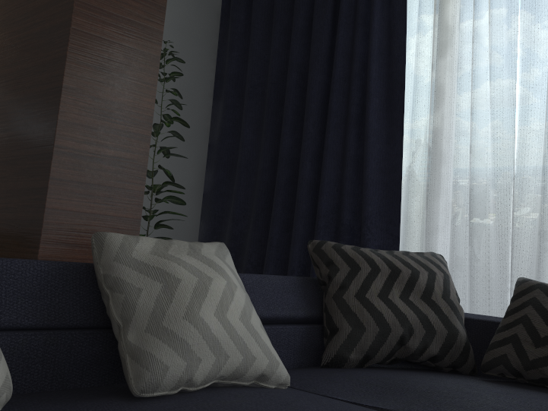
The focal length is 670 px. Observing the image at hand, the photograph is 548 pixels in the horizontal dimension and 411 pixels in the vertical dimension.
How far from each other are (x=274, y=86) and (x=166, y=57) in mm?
762

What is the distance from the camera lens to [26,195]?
285 cm

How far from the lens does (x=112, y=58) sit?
9.61ft

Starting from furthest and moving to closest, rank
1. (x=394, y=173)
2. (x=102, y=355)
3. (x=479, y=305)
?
(x=394, y=173), (x=479, y=305), (x=102, y=355)

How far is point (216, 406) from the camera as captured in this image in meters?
1.54

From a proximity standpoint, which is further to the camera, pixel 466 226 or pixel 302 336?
pixel 466 226

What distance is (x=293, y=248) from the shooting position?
391cm

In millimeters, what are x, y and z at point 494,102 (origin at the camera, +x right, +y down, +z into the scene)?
(1081, -506, 3224)

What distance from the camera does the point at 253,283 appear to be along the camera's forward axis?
89.8 inches

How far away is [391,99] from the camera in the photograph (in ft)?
11.9

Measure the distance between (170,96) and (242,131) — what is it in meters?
0.54

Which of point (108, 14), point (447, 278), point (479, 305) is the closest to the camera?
point (447, 278)

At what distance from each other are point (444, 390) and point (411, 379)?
0.16 meters

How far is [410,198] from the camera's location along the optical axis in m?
3.51

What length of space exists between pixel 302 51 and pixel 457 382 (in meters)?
2.60

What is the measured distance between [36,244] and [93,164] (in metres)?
0.40

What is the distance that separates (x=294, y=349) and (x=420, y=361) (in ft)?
1.46

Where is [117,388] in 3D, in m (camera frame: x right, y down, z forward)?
(-0.39, 0.45, 1.73)

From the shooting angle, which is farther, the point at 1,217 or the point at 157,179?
the point at 157,179

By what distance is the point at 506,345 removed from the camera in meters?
2.22

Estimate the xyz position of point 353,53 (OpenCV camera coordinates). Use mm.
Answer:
(460, -876, 3803)

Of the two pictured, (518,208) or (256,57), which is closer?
(518,208)

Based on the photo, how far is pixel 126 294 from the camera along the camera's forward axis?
1673mm
